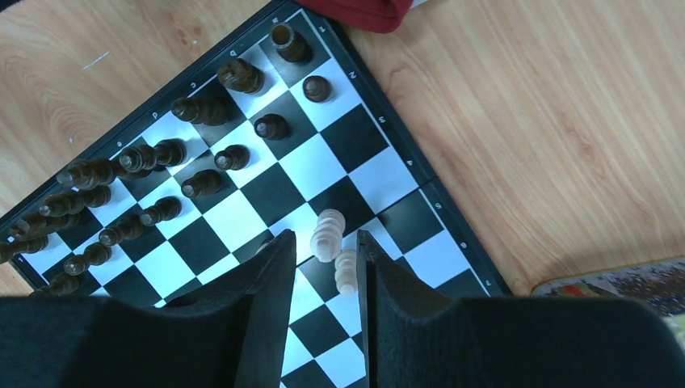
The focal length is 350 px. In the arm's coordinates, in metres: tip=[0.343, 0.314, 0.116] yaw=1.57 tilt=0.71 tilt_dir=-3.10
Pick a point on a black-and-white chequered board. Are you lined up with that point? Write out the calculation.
Black-and-white chequered board: at (348, 166)
Where the gripper would land if lowered vertically: (333, 204)
Error right in the image ≈ 0.009 m
Error up in the image ≈ 0.024 m
Image right, in the arm's axes = (cos(yaw), sin(yaw)) = (cos(1.57), sin(1.57)) = (0.001, 1.000)
Image up, in the arm's axes = (-sin(yaw), cos(yaw)) = (-1.000, 0.001)
Move = error right × image right + error up × image up = 0.009 × (0.001, 1.000) + 0.024 × (-1.000, 0.001) = (-0.024, 0.009) m
Target = tip + move = (0.343, 0.314) + (-0.024, 0.009) = (0.319, 0.323) m
Length of the move = √((-0.024)² + 0.009²) = 0.026 m
Lined up (within 0.02 m)? 0.026 ≥ 0.02, so no
